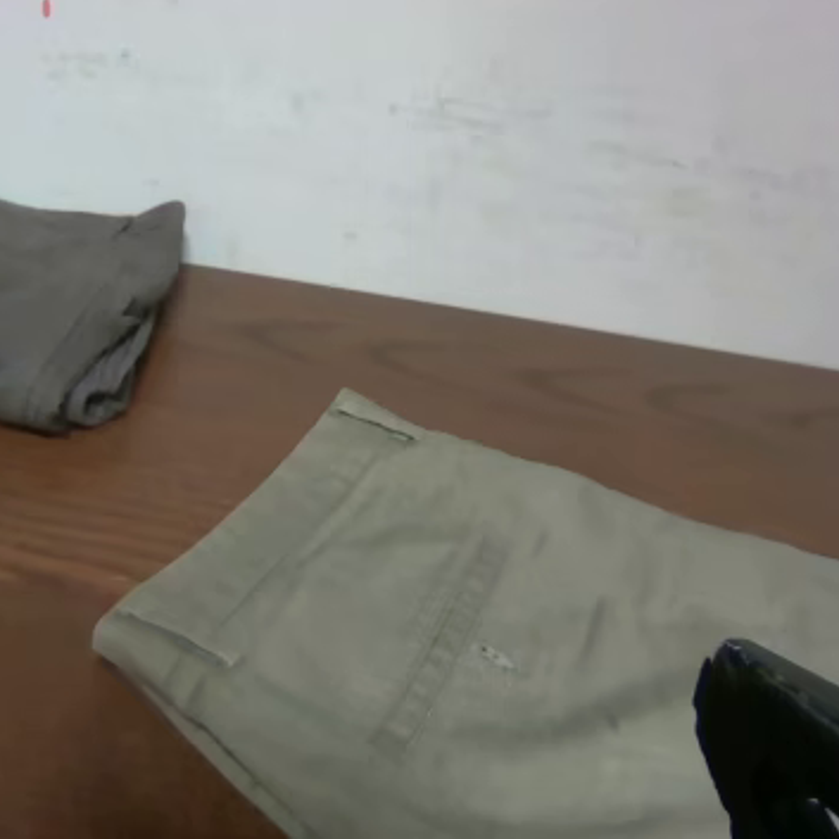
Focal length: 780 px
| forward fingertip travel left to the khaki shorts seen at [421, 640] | 174 millimetres |
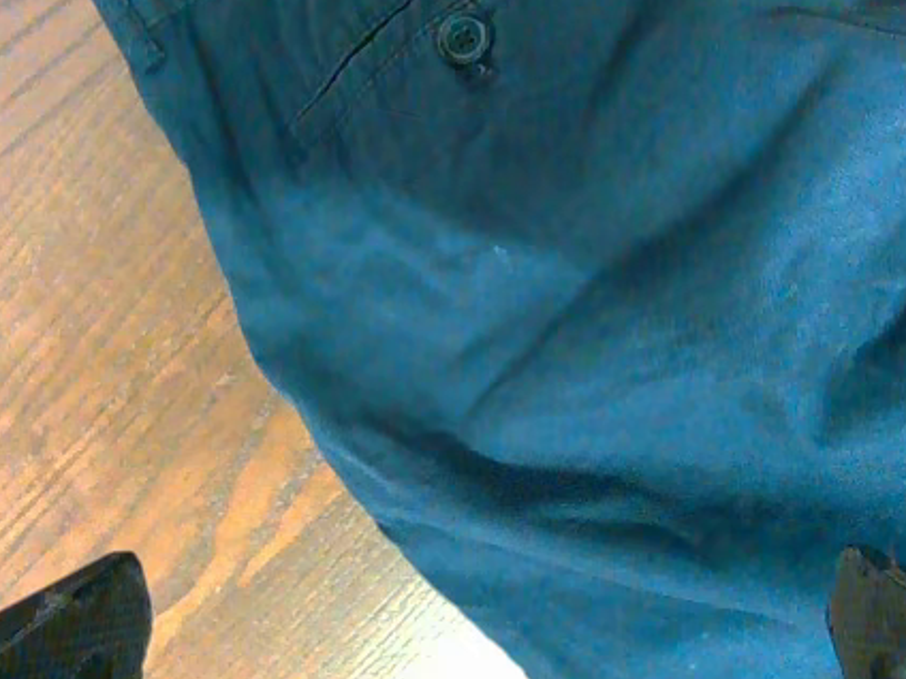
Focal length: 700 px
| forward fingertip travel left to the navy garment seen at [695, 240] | 106 millimetres |
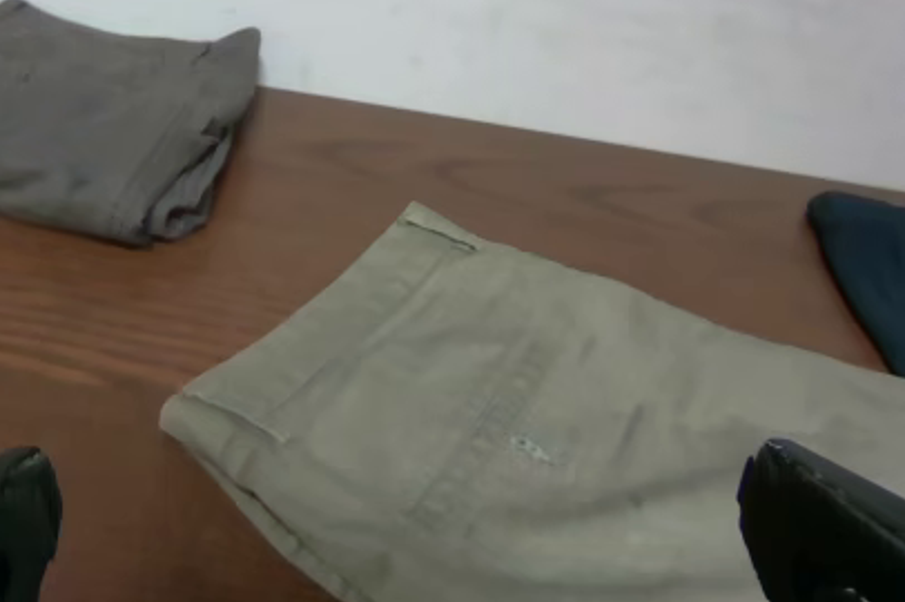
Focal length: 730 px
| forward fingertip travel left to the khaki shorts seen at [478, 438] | 175 millimetres |
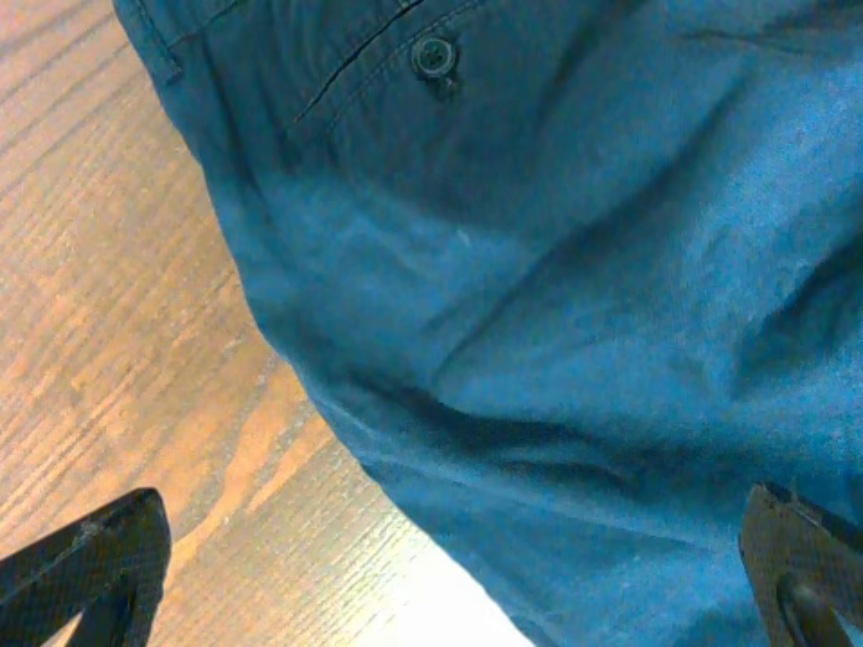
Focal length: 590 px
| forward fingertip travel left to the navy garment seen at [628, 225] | 106 millimetres |
